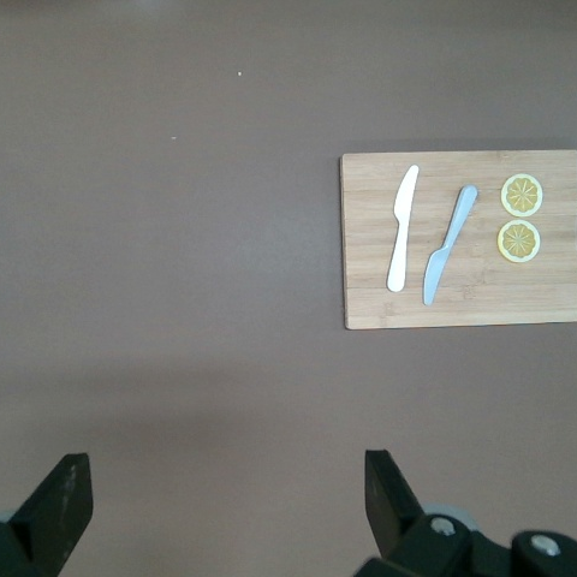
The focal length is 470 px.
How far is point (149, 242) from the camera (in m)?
0.633
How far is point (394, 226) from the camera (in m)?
0.630
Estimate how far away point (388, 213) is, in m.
0.630
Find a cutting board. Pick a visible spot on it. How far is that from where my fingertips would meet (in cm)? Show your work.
Where the fingertips would meet: pixel (228, 459), depth ≈ 16.4 cm
Cutting board: pixel (487, 289), depth ≈ 63.2 cm
Forward = object depth - fingertip depth = 63.2 - 16.4 = 46.8 cm
Right of the fingertips ≈ 32.3 cm
Down from the fingertips ≈ -6.2 cm
Straight-line distance = √(forward² + right² + down²) = √(46.8² + 32.3² + (-6.2)²) = 57.2 cm
